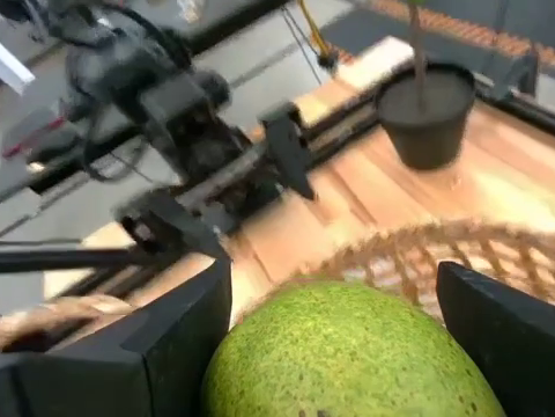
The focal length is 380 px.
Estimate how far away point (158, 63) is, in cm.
31.8
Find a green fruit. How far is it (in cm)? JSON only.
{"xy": [337, 352], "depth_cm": 7.7}
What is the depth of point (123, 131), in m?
0.76
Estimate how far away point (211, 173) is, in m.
0.33
